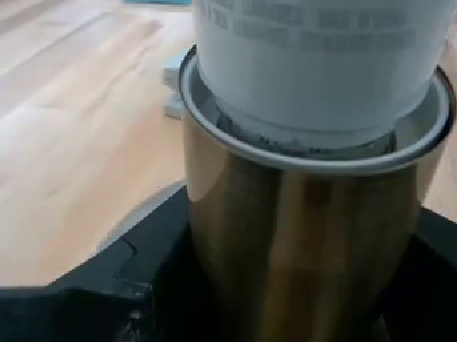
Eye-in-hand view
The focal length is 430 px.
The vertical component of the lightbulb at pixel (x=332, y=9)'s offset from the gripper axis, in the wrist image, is 5 cm up.
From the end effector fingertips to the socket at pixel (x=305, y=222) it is 5 cm.
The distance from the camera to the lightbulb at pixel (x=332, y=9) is 5 cm.
